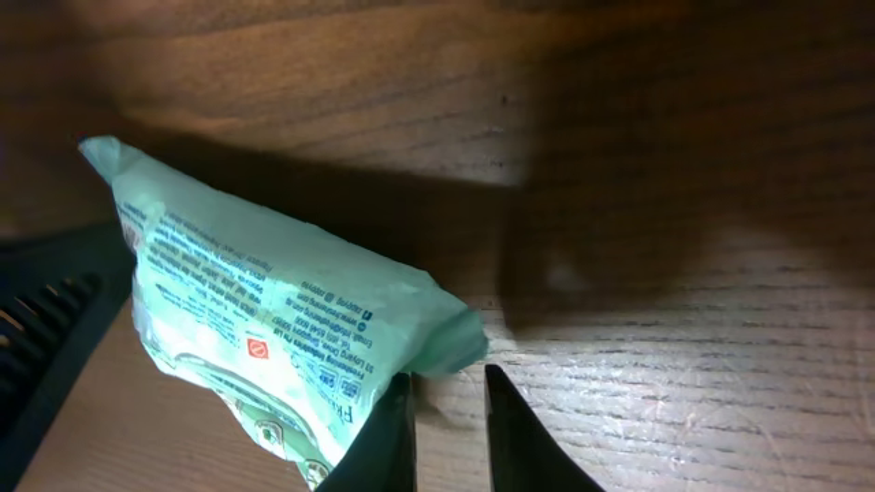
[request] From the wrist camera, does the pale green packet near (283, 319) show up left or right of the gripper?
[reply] left
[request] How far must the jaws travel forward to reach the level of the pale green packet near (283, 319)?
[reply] 0.006m
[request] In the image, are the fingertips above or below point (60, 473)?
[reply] above
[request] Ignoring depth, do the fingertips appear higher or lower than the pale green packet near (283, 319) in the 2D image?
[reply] lower
